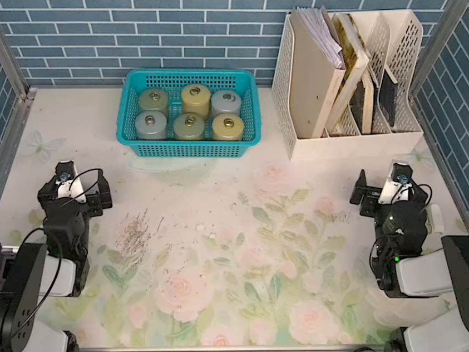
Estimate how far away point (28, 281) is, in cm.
47.6
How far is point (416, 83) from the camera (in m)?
1.239
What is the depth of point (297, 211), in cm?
97.3
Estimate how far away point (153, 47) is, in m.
1.163
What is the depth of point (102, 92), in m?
1.270
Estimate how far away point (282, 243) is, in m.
0.927
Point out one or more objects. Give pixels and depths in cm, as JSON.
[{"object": "papers in organizer", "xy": [316, 22], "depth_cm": 96.3}, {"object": "yellow book in organizer", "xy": [350, 58], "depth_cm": 94.3}]
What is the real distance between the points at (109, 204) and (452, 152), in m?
0.902
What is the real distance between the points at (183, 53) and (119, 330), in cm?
71.9
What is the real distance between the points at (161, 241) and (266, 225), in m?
0.245
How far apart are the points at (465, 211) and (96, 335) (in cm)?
92.7
